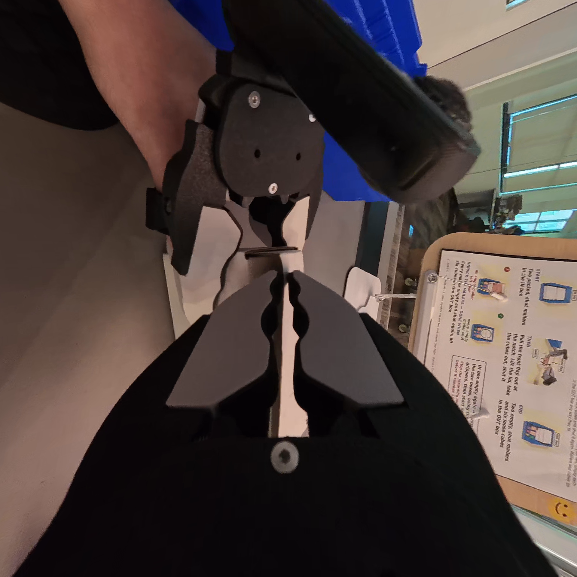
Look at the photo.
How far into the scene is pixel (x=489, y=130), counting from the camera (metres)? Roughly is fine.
about 3.26 meters

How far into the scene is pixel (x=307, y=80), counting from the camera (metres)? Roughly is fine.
about 0.08 meters

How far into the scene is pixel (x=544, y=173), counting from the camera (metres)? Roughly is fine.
about 3.89 meters

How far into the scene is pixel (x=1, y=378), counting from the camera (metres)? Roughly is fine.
about 0.14 meters

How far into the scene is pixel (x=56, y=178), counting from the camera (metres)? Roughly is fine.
about 0.15 meters

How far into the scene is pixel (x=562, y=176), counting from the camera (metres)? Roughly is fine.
about 3.89 meters

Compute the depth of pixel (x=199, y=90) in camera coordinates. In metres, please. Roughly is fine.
about 0.10 meters

